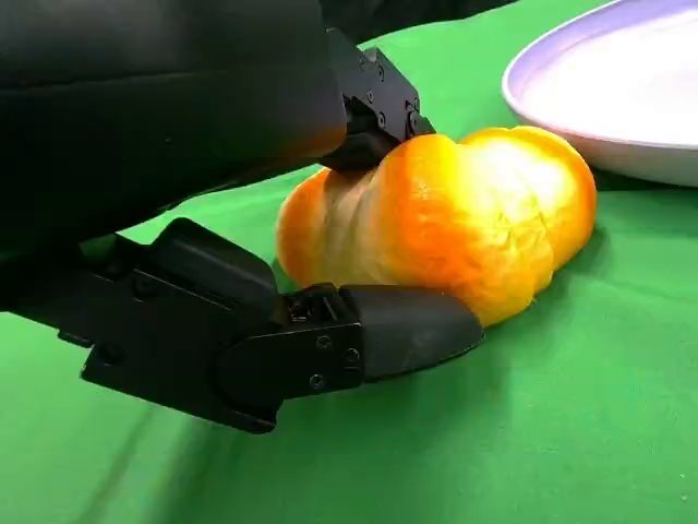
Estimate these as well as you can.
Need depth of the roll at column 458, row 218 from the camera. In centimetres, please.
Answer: Seen from the camera, the roll at column 458, row 218 lies at a depth of 10.1cm.
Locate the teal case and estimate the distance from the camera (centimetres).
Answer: There isn't a teal case in this view.
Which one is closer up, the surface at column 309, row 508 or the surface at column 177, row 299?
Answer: Between the surface at column 309, row 508 and the surface at column 177, row 299, the one more in the foreground is the surface at column 177, row 299.
